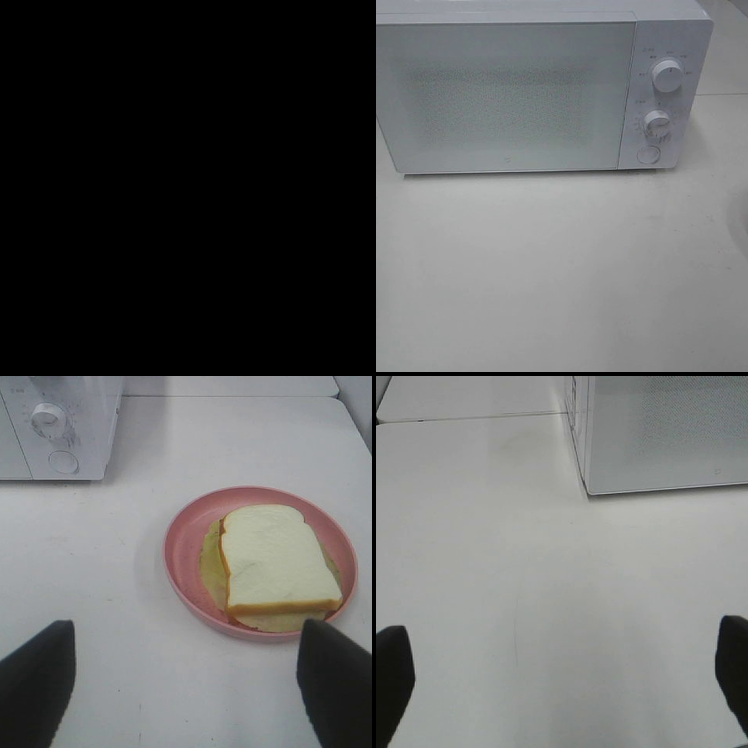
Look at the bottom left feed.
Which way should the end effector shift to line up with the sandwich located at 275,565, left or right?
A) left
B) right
B)
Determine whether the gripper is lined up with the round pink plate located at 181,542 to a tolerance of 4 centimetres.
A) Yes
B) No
B)
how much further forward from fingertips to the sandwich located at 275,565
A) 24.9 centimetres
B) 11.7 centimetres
A)
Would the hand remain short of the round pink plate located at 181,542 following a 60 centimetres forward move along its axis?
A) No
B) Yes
A)
